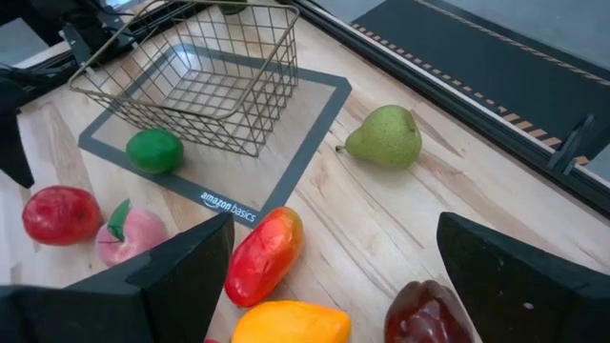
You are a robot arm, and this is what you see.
Q: From the camera's view, the matte green pear is not on which side of the red mango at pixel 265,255: left or right?
A. right
B. left
A: B
Q: Suppose someone exchanges the positions of the red fruit at pixel 62,214 and the red mango; where would the red fruit at pixel 62,214 sit relative to the red mango in the photo, right or left?
A. left
B. right
A: B
Q: Going straight to the matte green pear from the red fruit at pixel 62,214, does the wrist move toward the image's right or left side?
A. left
B. right
A: B
Q: Rejecting the object shown lower in the frame, which of the matte green pear or the red fruit at pixel 62,214 would be chosen?
A. the red fruit
B. the matte green pear
A: B
